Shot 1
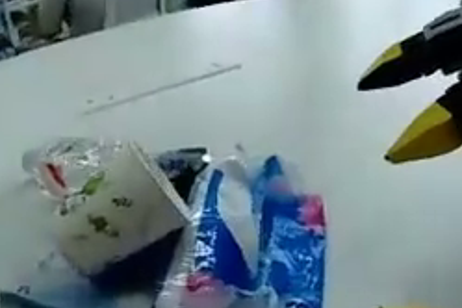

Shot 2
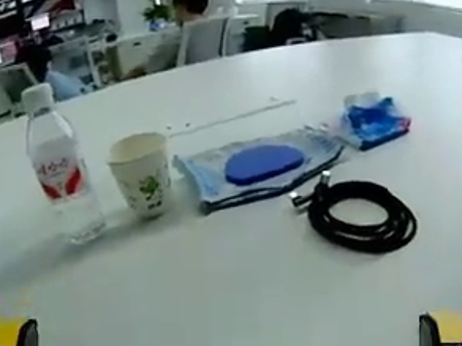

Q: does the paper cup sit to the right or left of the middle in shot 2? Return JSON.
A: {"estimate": "left"}
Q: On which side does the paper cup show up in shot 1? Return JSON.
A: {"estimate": "left"}
